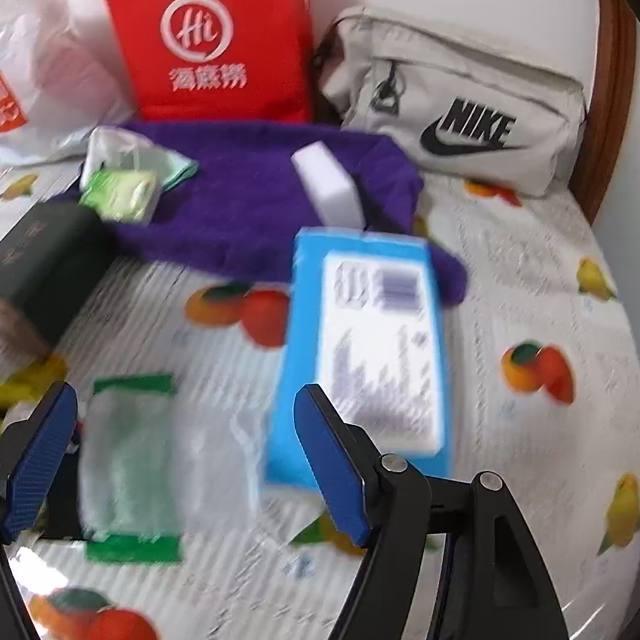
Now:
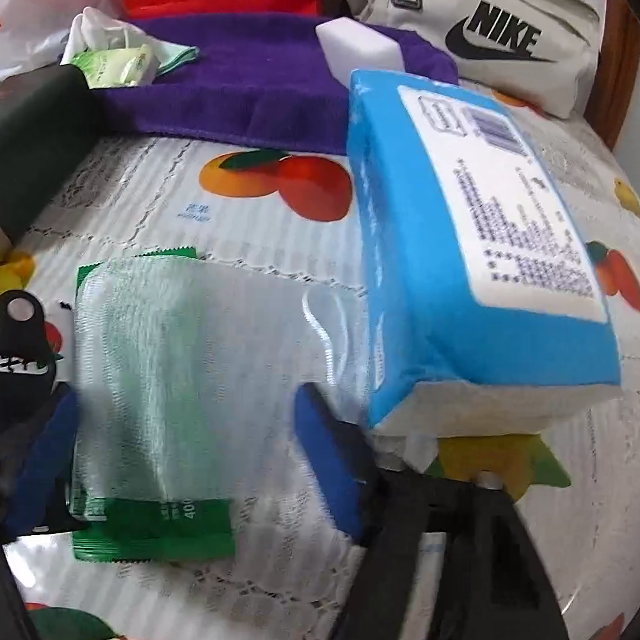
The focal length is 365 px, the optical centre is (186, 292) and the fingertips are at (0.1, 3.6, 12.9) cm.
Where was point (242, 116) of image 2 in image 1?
[217, 258]
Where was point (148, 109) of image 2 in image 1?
[149, 244]
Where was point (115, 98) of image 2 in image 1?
[124, 233]
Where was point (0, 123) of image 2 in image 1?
[39, 263]
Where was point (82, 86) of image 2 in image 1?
[97, 225]
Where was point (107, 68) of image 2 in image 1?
[120, 192]
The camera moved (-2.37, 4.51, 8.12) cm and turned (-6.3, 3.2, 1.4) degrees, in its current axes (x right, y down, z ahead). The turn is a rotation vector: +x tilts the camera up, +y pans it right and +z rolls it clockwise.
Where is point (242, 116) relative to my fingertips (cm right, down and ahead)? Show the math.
Match in image 1: (217, 258)
Lens distortion: too large to triangulate
Estimated depth ≈ 19.2 cm
Right of the camera ≈ 3.2 cm
Down from the camera ≈ -10.2 cm
From the fingertips = (right, down, depth) − fingertips = (3.2, -10.2, 19.2) − (0.1, 3.6, 12.9) = (3.1, -13.8, 6.3) cm
Between the fingers? no
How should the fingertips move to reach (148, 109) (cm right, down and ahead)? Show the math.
Match in image 1: (149, 244)
Lens distortion: too large to triangulate
Estimated depth ≈ 21.0 cm
Right of the camera ≈ -2.4 cm
Down from the camera ≈ -11.6 cm
From the fingertips = (right, down, depth) − fingertips = (-2.4, -11.6, 21.0) − (0.1, 3.6, 12.9) = (-2.5, -15.2, 8.1) cm
Between the fingers? no
